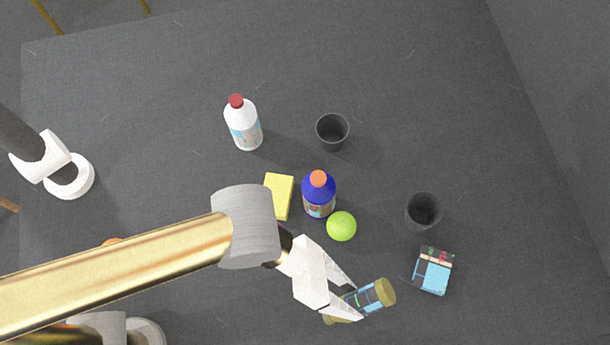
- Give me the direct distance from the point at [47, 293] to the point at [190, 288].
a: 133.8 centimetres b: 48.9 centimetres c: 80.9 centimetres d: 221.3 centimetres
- b
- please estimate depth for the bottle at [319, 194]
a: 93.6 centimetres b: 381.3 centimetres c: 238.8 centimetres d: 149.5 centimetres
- a
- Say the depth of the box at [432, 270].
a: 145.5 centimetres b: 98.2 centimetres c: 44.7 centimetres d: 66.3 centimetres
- b
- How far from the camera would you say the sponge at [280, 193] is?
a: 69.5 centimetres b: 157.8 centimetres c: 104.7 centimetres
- c
